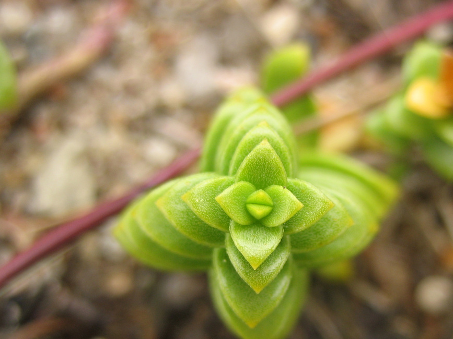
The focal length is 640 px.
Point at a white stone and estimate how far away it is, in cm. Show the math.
Location: (63, 180)
Edges: (50, 216), (79, 138)
Size in pixels = √((79 - 50)² + (216 - 138)²) = 83 px
Real size ≈ 1.1 cm
Distance = focal length × real size / size in pixels = 640 × 1.1 / 83 = 8.5 cm
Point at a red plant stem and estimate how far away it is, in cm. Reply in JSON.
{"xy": [387, 41], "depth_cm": 8.1}
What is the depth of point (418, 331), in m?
0.081
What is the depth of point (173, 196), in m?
0.054
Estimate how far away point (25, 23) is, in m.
0.088
